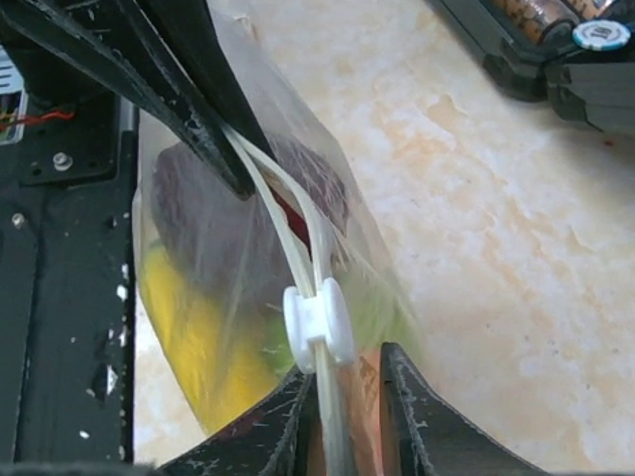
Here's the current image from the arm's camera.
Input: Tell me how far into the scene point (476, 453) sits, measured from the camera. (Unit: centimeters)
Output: 7.8 centimeters.
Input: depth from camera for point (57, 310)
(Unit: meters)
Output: 0.401 meters.
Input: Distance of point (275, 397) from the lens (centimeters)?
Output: 10.6 centimeters.
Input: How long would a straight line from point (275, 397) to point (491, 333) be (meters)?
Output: 0.290 meters.
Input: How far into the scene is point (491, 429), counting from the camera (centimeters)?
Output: 33.5 centimeters.
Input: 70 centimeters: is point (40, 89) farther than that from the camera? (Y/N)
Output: N.
